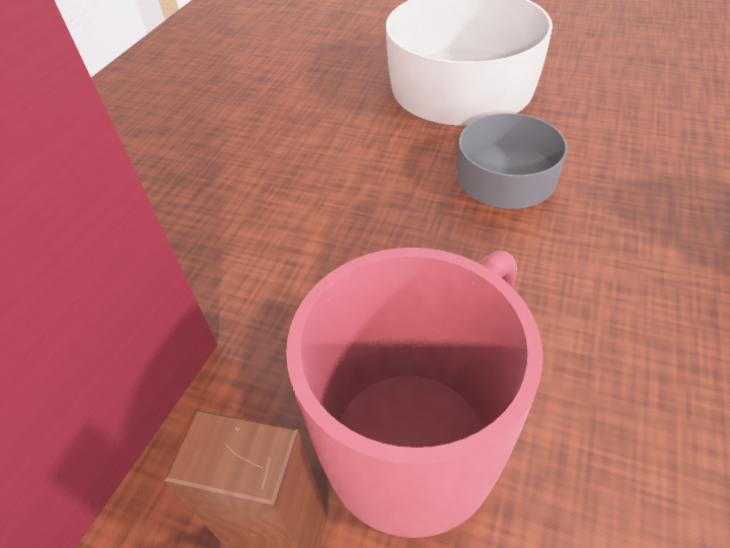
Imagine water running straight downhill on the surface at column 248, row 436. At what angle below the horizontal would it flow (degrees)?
0
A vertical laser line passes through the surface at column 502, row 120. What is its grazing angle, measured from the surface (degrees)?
2
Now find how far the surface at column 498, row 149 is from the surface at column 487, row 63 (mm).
55
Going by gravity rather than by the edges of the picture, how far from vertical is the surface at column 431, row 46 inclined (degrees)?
9
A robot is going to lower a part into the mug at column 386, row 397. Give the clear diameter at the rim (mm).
71
